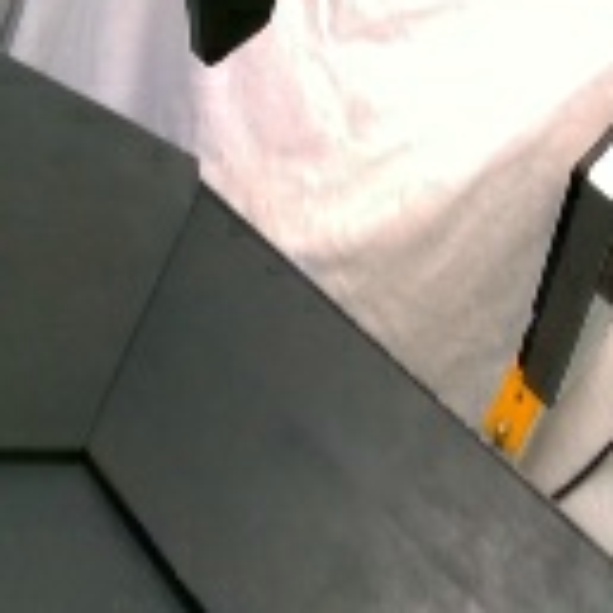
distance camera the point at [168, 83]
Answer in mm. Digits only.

831

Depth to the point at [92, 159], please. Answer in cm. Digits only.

56.6

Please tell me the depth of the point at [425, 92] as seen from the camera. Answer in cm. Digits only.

67.0

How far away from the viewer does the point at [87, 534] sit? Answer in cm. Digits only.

46.6

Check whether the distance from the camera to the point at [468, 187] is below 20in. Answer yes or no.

no

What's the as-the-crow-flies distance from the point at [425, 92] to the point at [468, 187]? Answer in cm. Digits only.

8.8

